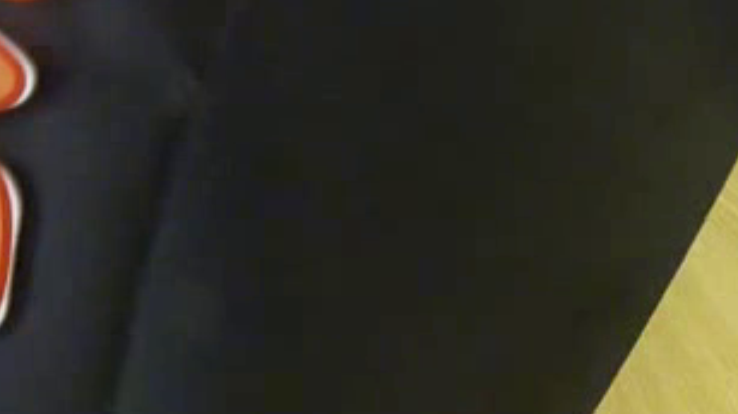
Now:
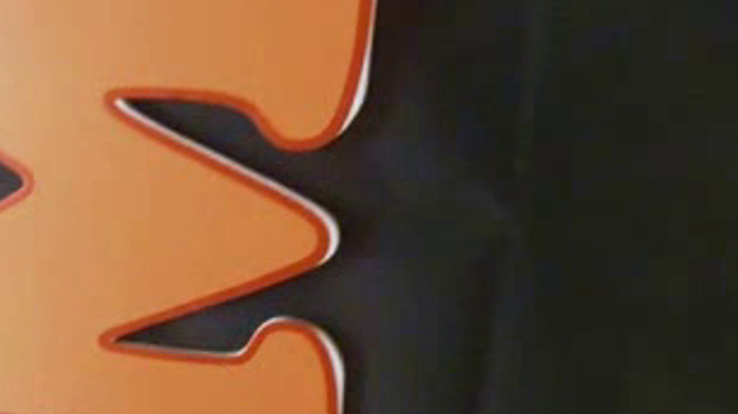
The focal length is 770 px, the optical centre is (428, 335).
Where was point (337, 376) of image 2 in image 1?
[14, 214]
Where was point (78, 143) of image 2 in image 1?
out of view
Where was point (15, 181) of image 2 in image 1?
out of view
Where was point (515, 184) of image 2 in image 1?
[208, 63]
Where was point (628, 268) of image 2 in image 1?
[304, 165]
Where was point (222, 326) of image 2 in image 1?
out of view
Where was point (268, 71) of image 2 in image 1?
out of view
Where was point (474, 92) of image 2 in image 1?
out of view
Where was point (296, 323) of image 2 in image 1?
out of view
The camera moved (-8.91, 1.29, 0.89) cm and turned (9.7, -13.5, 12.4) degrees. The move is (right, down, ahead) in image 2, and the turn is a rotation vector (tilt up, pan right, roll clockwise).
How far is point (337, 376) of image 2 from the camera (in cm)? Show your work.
In image 1: (14, 214)
Lens distortion: too large to triangulate
Estimated depth ≈ 41.6 cm
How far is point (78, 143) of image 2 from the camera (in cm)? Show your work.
In image 1: out of view, so can't triangulate
Estimated depth ≈ 37.1 cm
